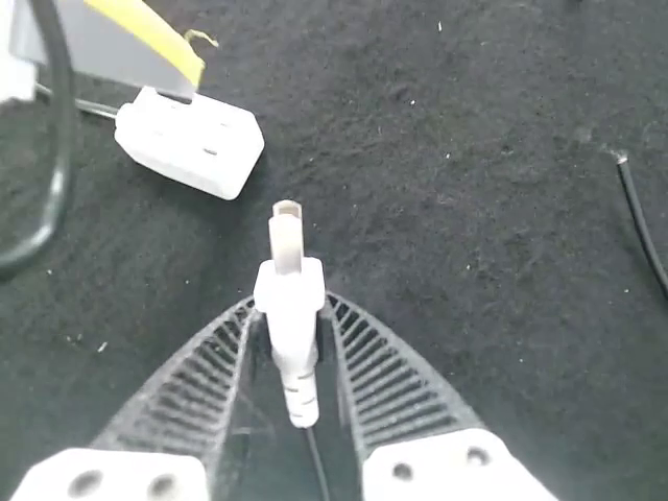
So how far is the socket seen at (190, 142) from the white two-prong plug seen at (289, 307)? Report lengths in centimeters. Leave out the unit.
8.7

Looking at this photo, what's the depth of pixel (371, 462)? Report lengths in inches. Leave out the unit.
3.0

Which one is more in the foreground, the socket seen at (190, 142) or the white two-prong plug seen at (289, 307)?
white two-prong plug

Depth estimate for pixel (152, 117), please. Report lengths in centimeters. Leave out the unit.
17.9

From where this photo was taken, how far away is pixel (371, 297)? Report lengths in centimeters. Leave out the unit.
17.4

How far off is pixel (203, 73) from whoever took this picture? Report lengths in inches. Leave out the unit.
8.1

